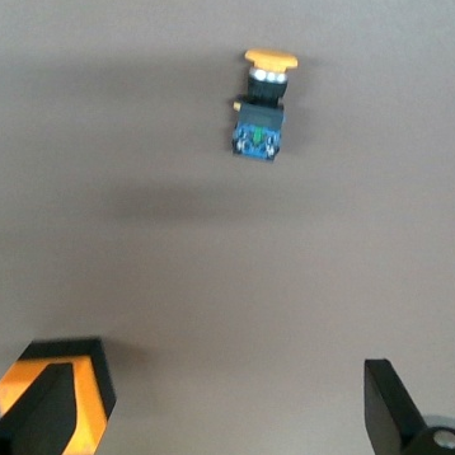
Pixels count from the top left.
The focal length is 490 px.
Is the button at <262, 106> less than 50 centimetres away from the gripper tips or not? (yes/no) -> yes
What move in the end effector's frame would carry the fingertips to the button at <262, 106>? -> right: 2.0 centimetres, then up: 9.7 centimetres, then forward: 20.7 centimetres
